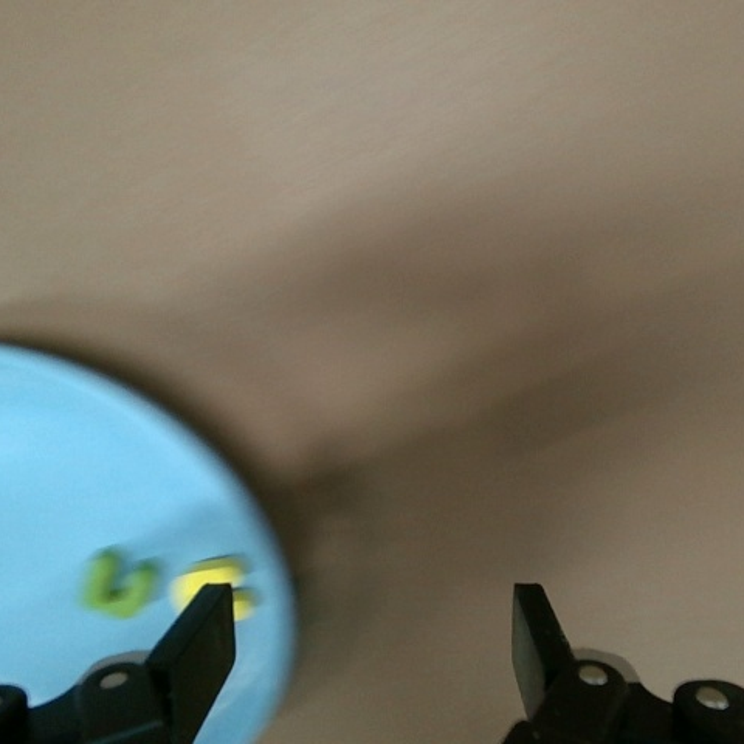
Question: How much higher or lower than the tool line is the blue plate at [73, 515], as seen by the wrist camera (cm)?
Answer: Up: 0.8 centimeters.

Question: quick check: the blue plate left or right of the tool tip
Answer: Left.

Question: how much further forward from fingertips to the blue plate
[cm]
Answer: 5.3 centimeters.

